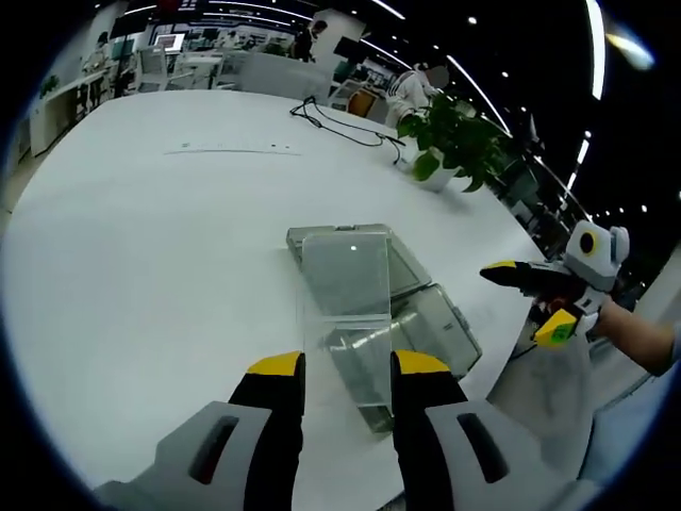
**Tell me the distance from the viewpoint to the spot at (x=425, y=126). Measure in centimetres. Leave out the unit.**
53.7

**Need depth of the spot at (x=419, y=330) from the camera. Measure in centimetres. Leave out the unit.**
26.8

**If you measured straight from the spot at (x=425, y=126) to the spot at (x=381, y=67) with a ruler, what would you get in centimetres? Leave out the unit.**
466.9

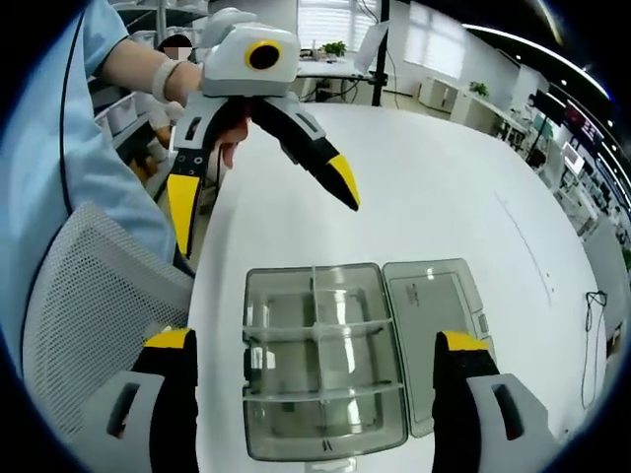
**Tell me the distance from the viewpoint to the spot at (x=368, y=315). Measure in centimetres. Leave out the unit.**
18.9

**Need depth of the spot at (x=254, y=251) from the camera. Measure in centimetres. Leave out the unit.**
23.7

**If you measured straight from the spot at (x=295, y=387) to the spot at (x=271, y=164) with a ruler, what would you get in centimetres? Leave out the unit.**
33.6

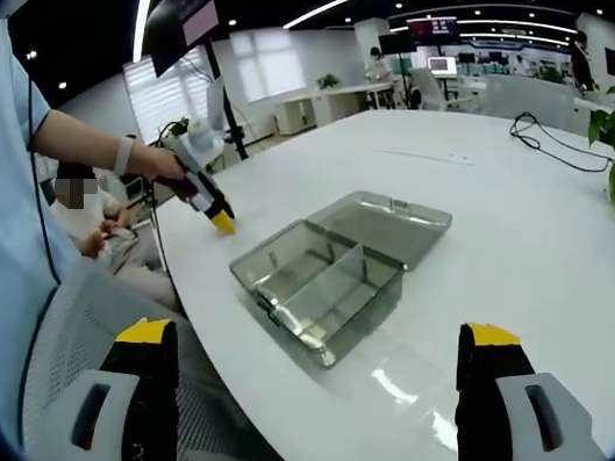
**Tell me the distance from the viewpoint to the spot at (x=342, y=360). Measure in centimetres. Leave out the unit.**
19.6

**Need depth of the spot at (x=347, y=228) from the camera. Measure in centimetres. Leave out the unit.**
31.6

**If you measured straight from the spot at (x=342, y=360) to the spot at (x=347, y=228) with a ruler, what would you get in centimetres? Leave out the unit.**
17.1

